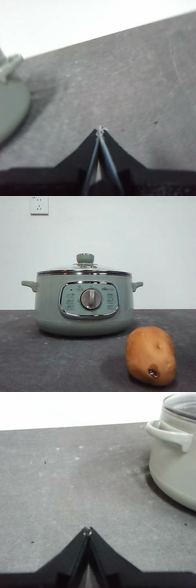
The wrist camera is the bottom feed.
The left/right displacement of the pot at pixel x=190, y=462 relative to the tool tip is 134 mm to the right.
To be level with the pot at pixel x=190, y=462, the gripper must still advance 157 mm.
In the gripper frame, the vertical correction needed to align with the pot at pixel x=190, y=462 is 16 mm up.
